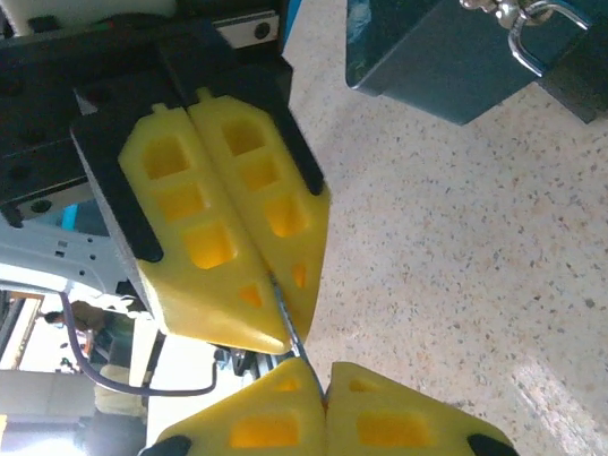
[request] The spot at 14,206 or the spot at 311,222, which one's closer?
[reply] spot at 311,222
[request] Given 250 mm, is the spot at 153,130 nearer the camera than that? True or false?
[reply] true
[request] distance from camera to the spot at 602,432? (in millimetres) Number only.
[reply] 152
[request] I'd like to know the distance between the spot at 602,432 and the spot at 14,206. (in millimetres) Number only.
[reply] 212
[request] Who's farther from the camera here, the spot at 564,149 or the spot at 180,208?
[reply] spot at 564,149
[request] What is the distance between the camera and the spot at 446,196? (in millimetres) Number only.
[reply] 253
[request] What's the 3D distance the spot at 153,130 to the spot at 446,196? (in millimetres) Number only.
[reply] 189
